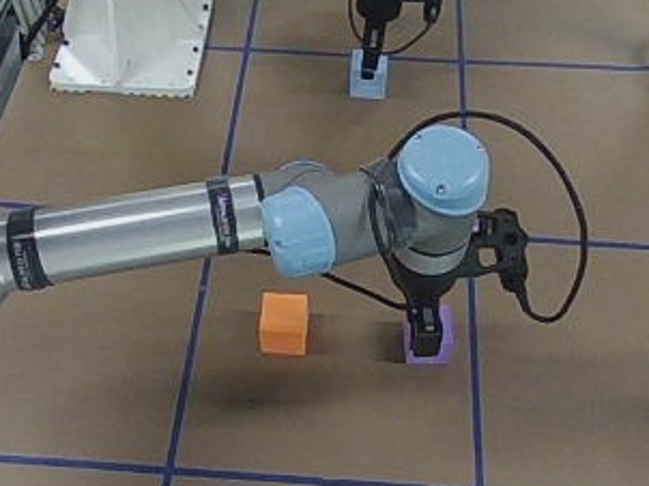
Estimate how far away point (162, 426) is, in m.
1.056
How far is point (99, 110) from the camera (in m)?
1.388
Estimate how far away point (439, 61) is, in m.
1.469
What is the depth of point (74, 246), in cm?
74.1
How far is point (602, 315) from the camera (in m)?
1.153
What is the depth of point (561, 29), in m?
1.516
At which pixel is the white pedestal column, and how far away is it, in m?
(125, 26), 1.364 m
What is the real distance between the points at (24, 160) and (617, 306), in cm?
96.7
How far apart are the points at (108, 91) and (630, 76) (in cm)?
93.8
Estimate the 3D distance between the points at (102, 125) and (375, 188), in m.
0.837
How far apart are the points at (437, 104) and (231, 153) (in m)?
0.374
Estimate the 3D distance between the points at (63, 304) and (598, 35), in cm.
108.3
